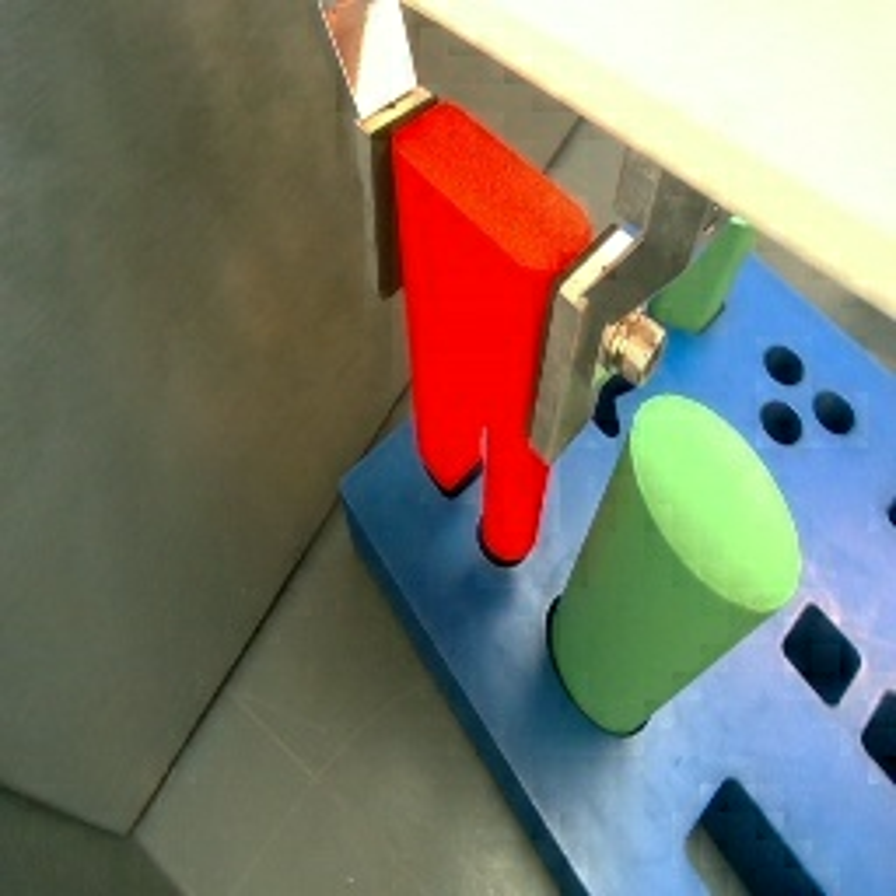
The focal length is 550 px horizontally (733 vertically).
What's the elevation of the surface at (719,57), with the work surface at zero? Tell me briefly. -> Its height is 0.216m.
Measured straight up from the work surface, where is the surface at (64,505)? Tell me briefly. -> It's 0.071m up.
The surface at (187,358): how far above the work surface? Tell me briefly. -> Its height is 0.071m.
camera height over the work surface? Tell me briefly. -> It's 0.254m up.
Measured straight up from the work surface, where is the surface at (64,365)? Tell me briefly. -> It's 0.092m up.
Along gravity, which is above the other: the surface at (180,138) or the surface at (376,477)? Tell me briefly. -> The surface at (180,138) is higher.
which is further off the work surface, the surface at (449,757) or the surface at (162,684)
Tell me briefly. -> It's the surface at (162,684).
